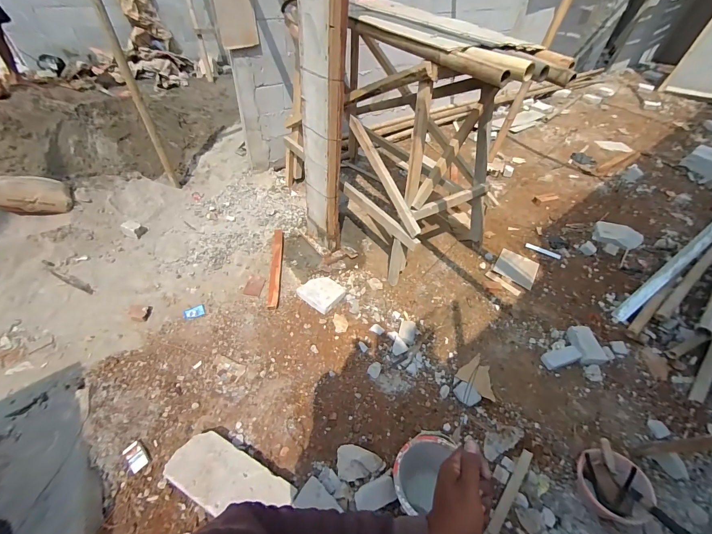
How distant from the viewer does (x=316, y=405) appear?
59.39 inches

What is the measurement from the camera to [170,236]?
2306 millimetres

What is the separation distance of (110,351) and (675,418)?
9.469 ft

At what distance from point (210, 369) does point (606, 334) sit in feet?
7.410

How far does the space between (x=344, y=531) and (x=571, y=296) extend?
2.241 meters

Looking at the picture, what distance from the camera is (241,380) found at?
1575 millimetres

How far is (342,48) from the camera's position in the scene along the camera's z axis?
1.358 metres

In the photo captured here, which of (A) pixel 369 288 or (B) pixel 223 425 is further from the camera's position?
(A) pixel 369 288

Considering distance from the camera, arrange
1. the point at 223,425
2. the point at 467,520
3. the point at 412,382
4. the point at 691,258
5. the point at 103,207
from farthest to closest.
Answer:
the point at 103,207
the point at 691,258
the point at 412,382
the point at 223,425
the point at 467,520

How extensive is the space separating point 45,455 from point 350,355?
1.369 metres

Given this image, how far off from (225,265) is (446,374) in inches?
60.36

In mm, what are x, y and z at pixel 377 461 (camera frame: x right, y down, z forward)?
(87, 798, 1298)

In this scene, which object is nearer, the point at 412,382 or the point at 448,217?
the point at 412,382

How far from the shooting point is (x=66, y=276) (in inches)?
79.93

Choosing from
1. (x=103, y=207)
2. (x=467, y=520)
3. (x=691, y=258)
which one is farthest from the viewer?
(x=103, y=207)

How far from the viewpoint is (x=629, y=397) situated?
1586 millimetres

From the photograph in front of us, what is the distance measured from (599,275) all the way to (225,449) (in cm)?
252.5

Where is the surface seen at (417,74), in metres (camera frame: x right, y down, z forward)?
(0.255, -0.795, 1.298)

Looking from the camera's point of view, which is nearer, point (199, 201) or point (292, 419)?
point (292, 419)

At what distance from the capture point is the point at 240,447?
4.447 feet

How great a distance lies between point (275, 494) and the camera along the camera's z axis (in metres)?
1.202

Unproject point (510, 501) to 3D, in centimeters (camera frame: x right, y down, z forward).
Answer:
(62.4, 94.7, 127.4)

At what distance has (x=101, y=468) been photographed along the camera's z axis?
4.279 feet
